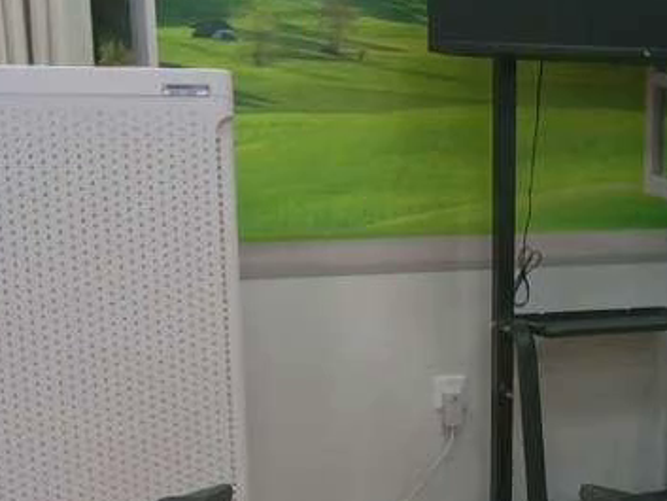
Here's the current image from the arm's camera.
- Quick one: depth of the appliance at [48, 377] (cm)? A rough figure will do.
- Maybe 114 centimetres.
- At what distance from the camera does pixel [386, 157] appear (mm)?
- Somewhere near 1747 millimetres.
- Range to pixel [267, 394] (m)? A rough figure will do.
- That's 1.73 metres.
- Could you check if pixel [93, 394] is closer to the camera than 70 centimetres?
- No
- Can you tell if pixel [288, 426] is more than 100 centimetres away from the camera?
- Yes
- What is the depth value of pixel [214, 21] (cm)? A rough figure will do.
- Approximately 167 centimetres.
